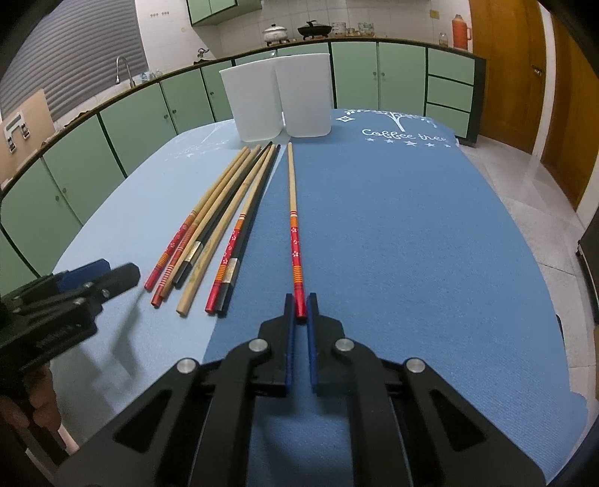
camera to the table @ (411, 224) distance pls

16.4 centimeters

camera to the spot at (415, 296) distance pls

12.4 centimeters

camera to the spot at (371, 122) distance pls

33.0 centimeters

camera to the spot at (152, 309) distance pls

13.8 centimeters

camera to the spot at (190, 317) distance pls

13.2 centimeters

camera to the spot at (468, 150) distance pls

132.4 centimeters

